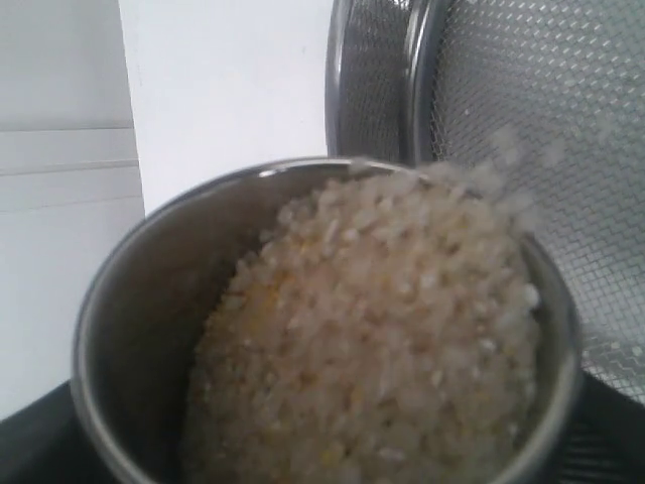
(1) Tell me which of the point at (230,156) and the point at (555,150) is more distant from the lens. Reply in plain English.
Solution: the point at (230,156)
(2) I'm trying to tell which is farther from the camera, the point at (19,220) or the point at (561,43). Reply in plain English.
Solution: The point at (19,220) is the more distant one.
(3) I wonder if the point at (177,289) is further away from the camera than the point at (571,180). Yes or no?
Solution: no
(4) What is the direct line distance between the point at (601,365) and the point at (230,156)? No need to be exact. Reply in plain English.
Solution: ~10 inches
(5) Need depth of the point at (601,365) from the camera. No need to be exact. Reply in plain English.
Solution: Estimated at 6 inches.
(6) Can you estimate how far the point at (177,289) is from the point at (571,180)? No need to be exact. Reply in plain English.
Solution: Around 5 inches, point to point.
